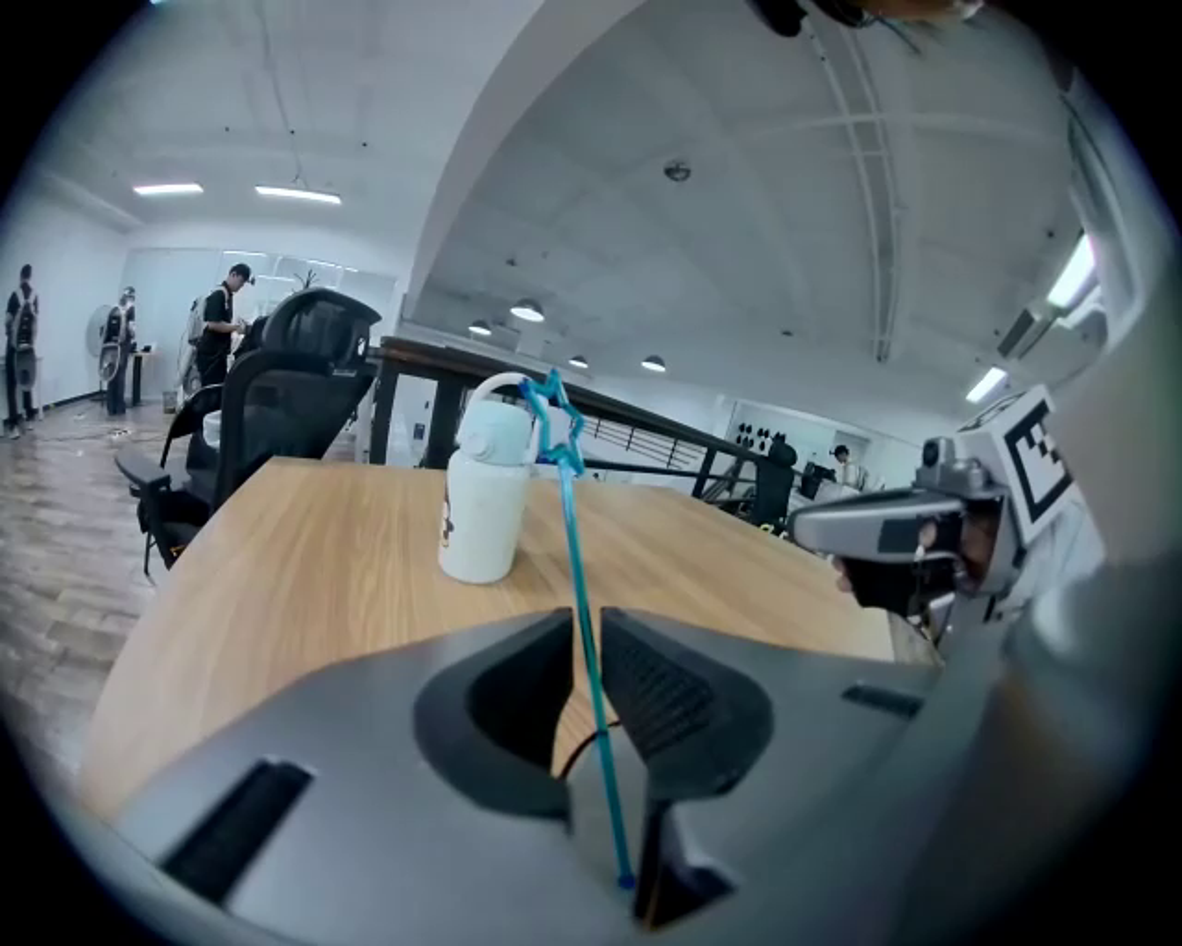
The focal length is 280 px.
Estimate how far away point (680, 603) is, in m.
0.331
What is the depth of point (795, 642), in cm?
28.2
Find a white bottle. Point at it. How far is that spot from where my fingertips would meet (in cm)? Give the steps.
Where the fingertips would meet: at (606, 601), depth ≈ 11.0 cm
White bottle: at (490, 464), depth ≈ 25.1 cm
Ahead = object depth - fingertip depth = 25.1 - 11.0 = 14.1 cm
Right of the fingertips ≈ -9.8 cm
Down from the fingertips ≈ -6.2 cm
Distance = √(ahead² + right² + down²) = √(14.1² + (-9.8)² + (-6.2)²) = 18.3 cm
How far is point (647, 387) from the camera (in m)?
6.831
